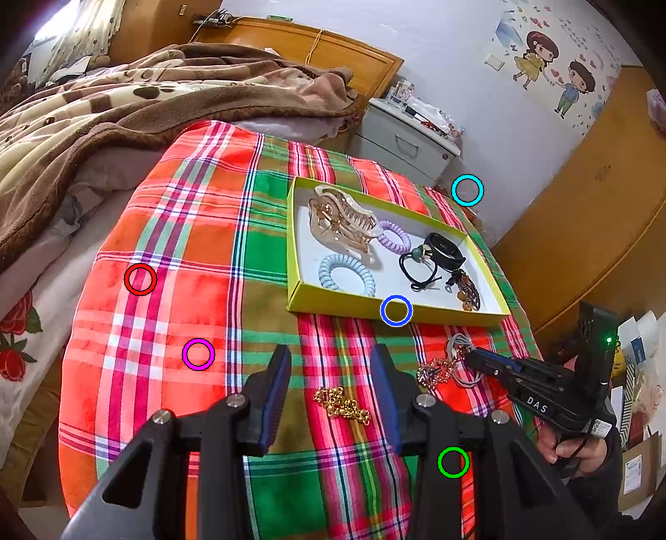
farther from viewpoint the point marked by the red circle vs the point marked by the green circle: the point marked by the red circle
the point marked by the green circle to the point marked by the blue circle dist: 6 inches
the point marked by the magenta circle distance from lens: 6 inches
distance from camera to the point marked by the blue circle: 8 inches
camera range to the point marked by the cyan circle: 44 inches
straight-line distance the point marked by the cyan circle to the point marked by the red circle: 54 inches
